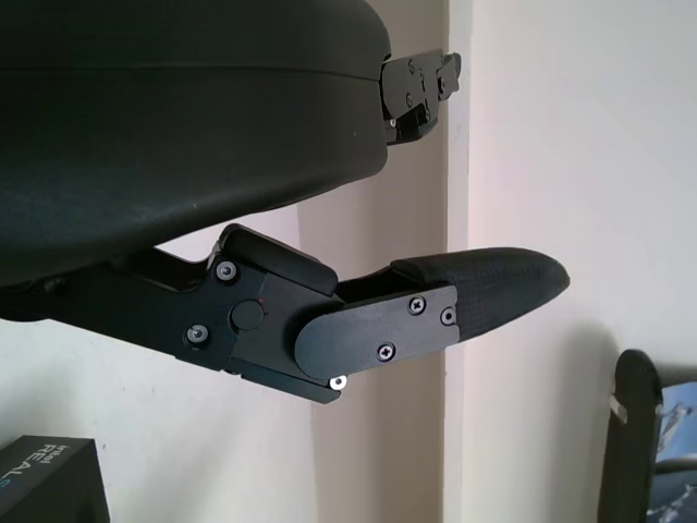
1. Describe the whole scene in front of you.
A black robotic hand with a jointed, screwed-together finger reaches across the view in front of pale walls. A dark box with light lettering sits in the lower left corner. At the lower right is part of a dark, rounded frame with something blue and patterned beside it.
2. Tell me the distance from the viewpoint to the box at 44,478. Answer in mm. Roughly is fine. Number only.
161
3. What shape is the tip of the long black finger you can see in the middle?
It tapers to a rounded point.
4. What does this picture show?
It shows a black mechanical gripper with jointed fingers in front of a light-coloured wall, with a dark box in one corner.
